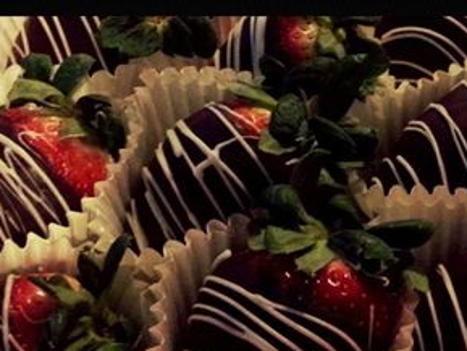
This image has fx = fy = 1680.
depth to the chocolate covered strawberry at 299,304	32 centimeters
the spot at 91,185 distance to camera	35 centimeters
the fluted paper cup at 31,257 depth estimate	34 centimeters
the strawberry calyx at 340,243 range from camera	32 centimeters
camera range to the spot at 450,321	33 centimeters
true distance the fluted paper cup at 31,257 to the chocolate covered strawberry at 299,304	6 centimeters
